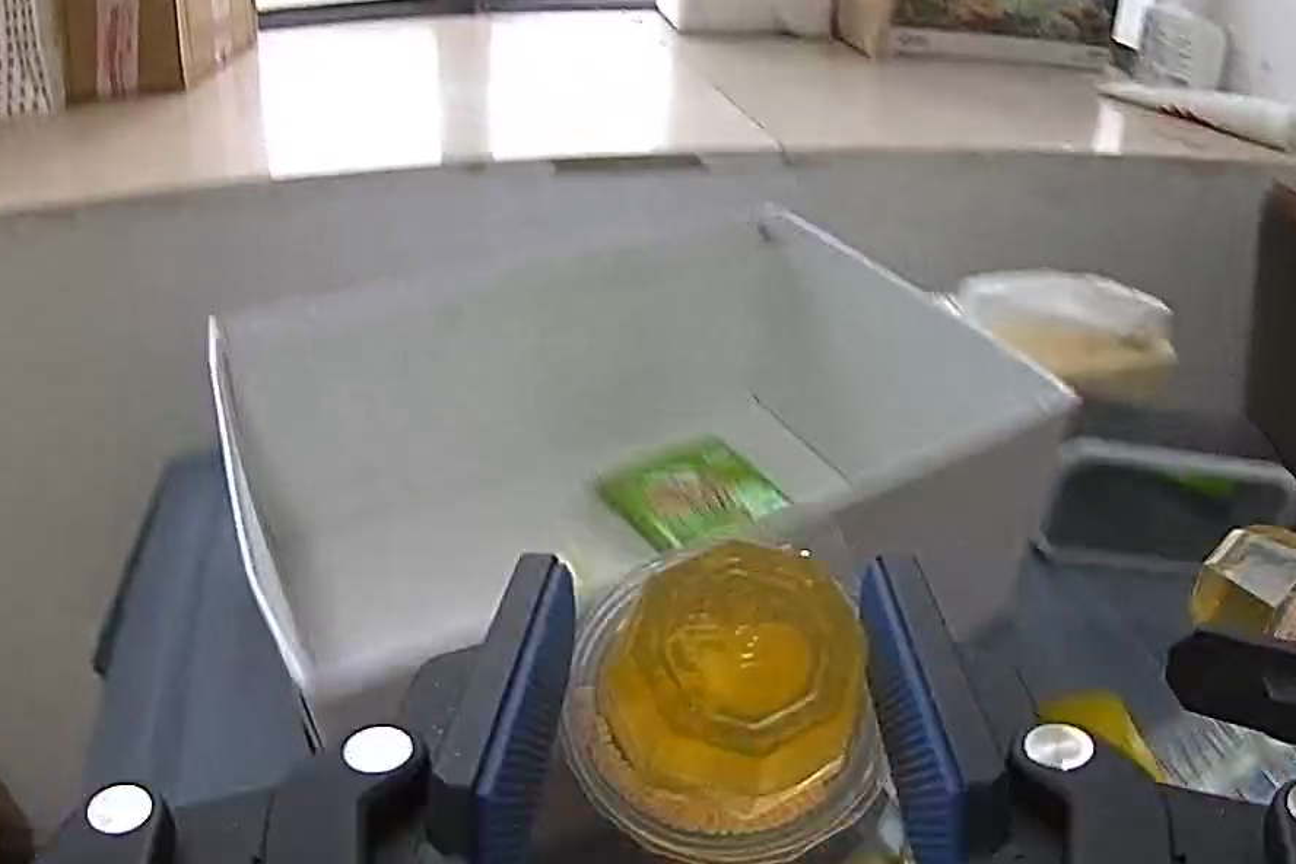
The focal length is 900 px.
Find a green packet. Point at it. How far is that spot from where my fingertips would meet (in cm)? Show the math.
Where the fingertips would meet: at (718, 577), depth ≈ 13.1 cm
Green packet: at (693, 489), depth ≈ 42.7 cm
Forward = object depth − fingertip depth = 42.7 − 13.1 = 29.6 cm
Right of the fingertips ≈ -1.2 cm
Down from the fingertips ≈ 3.5 cm
Distance = √(forward² + right² + down²) = √(29.6² + (-1.2)² + 3.5²) = 29.8 cm
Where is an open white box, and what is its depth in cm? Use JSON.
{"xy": [621, 413], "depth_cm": 46.7}
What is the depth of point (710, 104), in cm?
62.9
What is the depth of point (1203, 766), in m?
0.284
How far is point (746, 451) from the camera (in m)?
0.478
